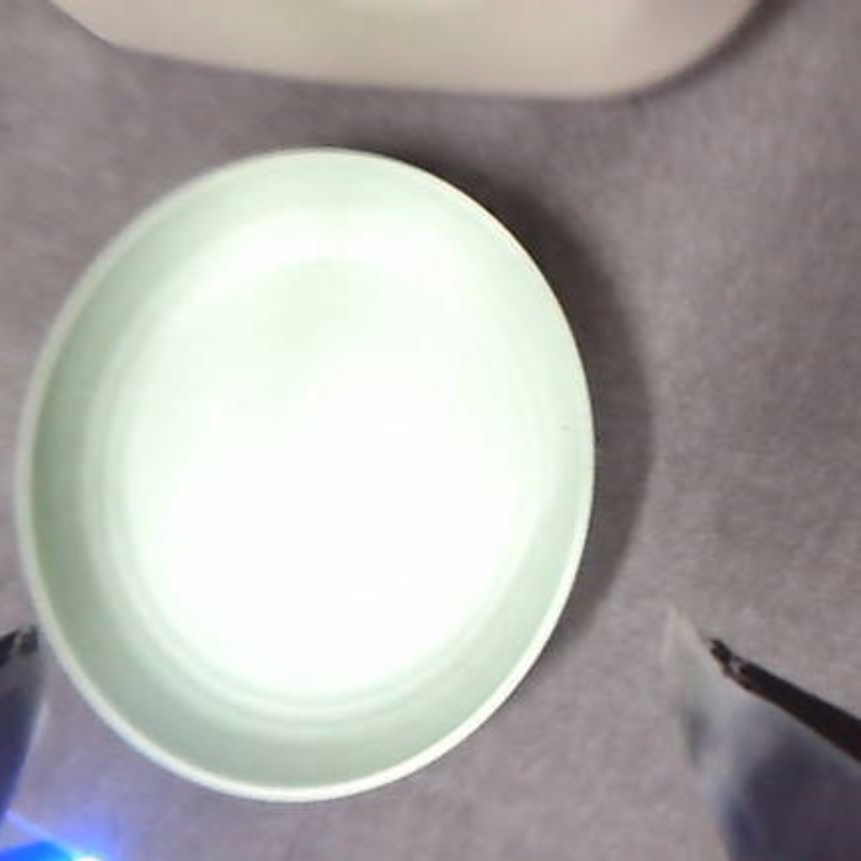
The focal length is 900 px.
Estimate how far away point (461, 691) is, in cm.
26.3
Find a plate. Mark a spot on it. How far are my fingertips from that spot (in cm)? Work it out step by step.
Where the fingertips would meet: at (363, 652), depth ≈ 13.4 cm
Plate: at (305, 481), depth ≈ 30.1 cm
Ahead = object depth − fingertip depth = 30.1 − 13.4 = 16.7 cm
Right of the fingertips ≈ -2.0 cm
Down from the fingertips ≈ -2.5 cm
Distance = √(ahead² + right² + down²) = √(16.7² + (-2.0)² + (-2.5)²) = 17.0 cm
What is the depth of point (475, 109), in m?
0.292
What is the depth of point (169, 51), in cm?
31.5
